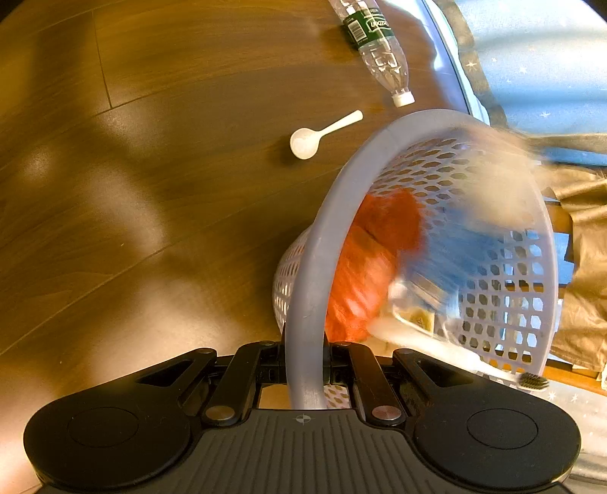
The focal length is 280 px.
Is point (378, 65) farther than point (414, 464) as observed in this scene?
Yes

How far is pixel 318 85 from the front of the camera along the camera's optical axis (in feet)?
1.036

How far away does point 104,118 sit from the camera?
19.4 cm

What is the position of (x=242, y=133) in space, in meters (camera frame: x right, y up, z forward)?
(-0.033, 0.123, 0.264)

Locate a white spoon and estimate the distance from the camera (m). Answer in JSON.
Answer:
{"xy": [305, 144], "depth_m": 0.291}

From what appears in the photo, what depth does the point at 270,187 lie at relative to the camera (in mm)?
282

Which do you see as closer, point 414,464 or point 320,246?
point 414,464

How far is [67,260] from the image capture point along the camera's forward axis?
185mm

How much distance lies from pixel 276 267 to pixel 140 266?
0.128m

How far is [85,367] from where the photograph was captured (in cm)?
19.0

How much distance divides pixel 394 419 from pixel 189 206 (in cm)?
22.6

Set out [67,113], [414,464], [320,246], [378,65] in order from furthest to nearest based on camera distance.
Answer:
[378,65], [67,113], [320,246], [414,464]

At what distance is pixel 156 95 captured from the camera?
21.7 centimetres

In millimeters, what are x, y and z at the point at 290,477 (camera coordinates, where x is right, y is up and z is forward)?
(2, -37, 40)

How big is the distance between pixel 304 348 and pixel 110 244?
0.615 feet

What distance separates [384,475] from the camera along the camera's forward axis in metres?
0.039

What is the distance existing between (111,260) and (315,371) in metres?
0.189

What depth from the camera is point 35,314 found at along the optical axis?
0.169 meters

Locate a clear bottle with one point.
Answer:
[379, 49]
